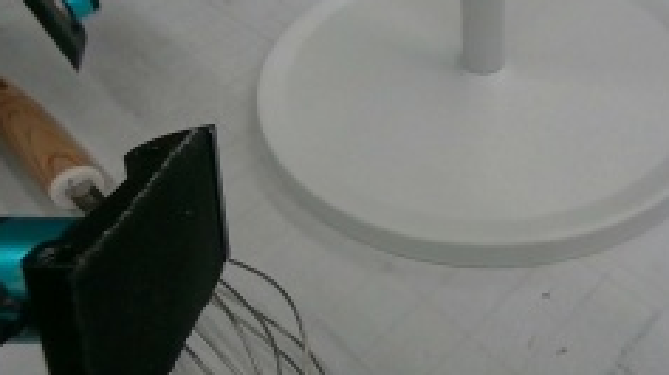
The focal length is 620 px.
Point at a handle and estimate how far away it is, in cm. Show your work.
Location: (57, 162)
Endpoints: (16, 154), (54, 120)
Apparent size = √((54 − 16)² + (154 − 120)²) = 51 px
Physical size ≈ 2.0 cm
Depth = focal length × physical size ÷ apparent size = 620 × 2.0 ÷ 51 = 24.3 cm
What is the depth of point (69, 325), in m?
0.062
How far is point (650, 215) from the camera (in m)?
0.214
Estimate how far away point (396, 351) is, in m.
0.193
